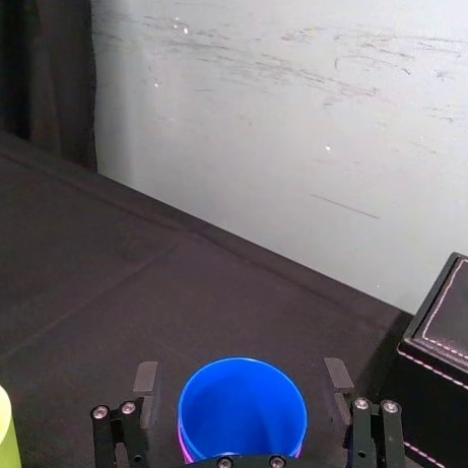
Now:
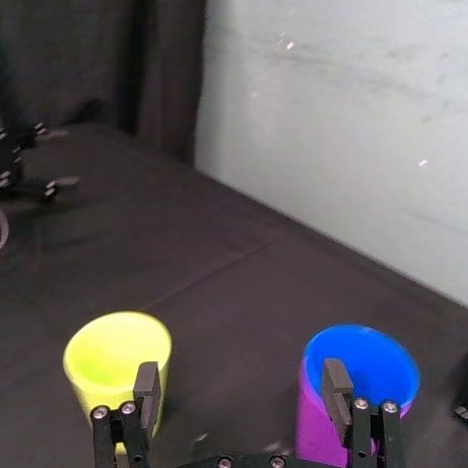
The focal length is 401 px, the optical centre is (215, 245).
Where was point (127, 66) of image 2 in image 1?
[7, 59]
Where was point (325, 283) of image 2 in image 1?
[230, 290]
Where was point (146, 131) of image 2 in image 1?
[41, 131]
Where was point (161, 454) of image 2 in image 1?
out of view
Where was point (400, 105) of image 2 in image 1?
[300, 90]
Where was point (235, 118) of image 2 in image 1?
[138, 111]
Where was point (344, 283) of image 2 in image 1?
[250, 288]
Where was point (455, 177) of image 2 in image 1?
[359, 161]
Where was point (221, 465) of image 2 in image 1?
on the gripper
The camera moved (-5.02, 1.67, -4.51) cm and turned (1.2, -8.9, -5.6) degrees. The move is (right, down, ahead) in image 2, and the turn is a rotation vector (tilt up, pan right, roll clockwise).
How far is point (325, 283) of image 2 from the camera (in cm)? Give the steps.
In image 1: (230, 290)
Lens distortion: small
Without the rotation = (230, 290) rotated by (-1.2, 8.9, 5.6) degrees = (288, 304)
Shift in x = 288 − 325 = -37 px
Pixels from centre = 288 − 215 = 73 px
Depth = (focal length × move right − pixels from centre × move ahead) ÷ shift = (401 × (-5.02) − 73 × (-4.51)) ÷ (-37) = (-2013.02 − (-329.23)) ÷ (-37) = -1683.79 ÷ (-37) = 45.5 cm
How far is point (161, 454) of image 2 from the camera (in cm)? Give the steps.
In image 1: out of view, so can't triangulate
Depth ≈ 28.0 cm
